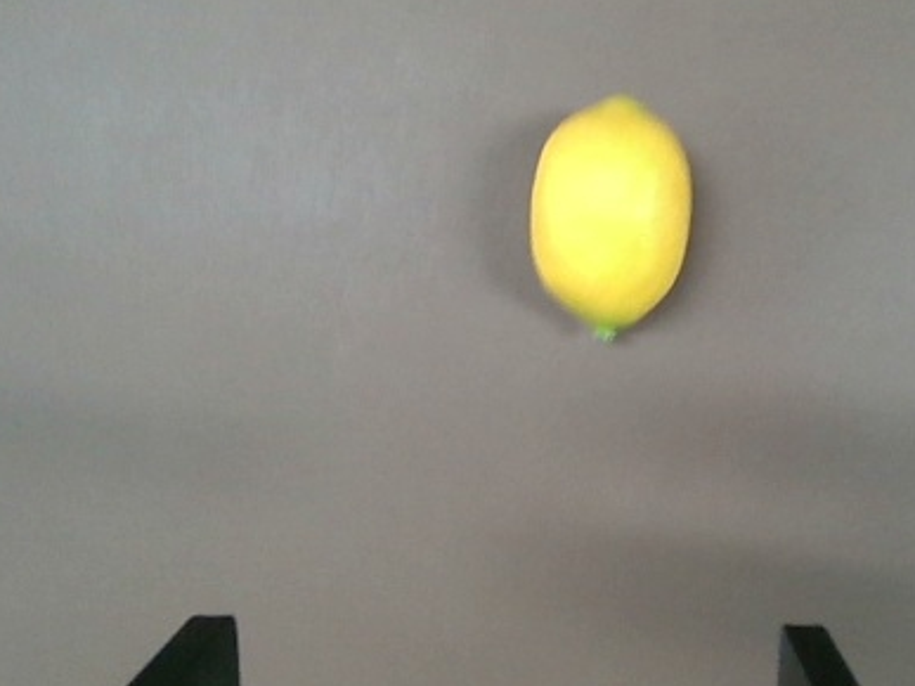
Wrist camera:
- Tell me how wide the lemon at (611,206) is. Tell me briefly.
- The real-world width of the lemon at (611,206) is close to 0.074 m.
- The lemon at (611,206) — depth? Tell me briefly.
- The z-distance from the camera to the lemon at (611,206) is 0.331 m.
